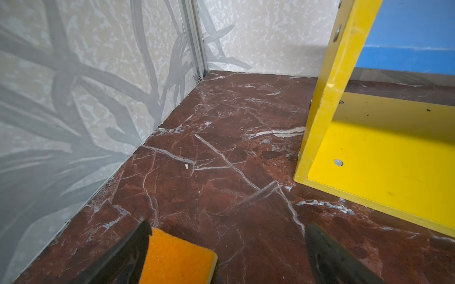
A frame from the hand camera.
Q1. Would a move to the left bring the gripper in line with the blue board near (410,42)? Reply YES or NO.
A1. NO.

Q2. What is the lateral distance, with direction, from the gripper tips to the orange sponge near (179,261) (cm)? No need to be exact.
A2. left by 4

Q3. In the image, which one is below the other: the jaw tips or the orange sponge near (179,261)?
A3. The orange sponge near (179,261).

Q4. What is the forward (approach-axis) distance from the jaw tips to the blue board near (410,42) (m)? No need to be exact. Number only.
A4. 0.04

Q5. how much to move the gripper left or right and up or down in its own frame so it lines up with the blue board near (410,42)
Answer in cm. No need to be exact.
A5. right by 10; up by 9

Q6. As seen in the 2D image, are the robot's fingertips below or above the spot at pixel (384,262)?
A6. Above.

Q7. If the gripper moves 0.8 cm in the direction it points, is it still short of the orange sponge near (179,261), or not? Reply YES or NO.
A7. YES.

